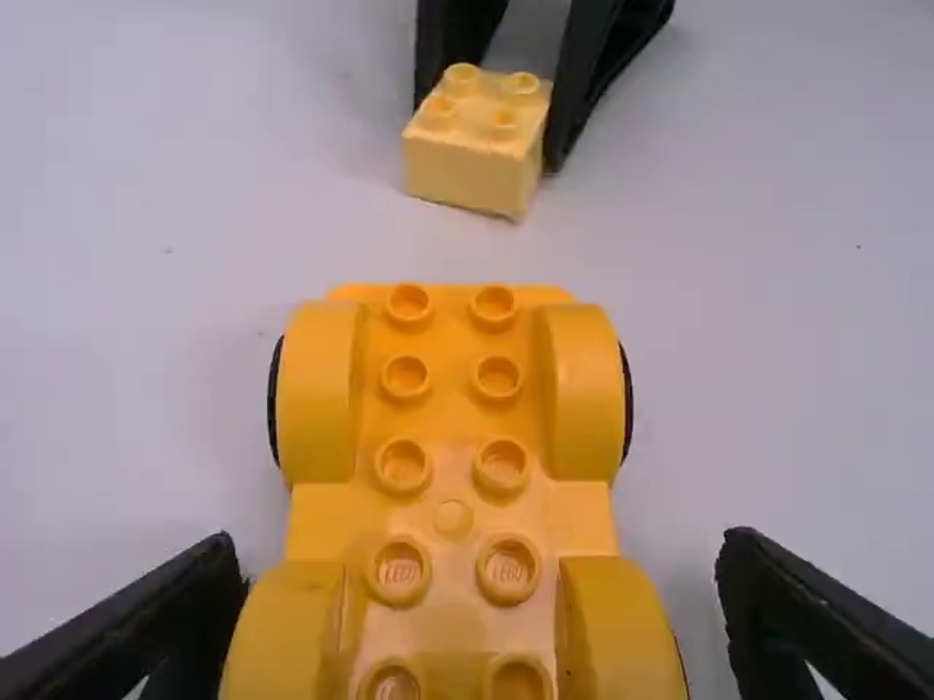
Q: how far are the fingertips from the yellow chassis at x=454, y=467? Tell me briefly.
I'd put it at 1.7 centimeters.
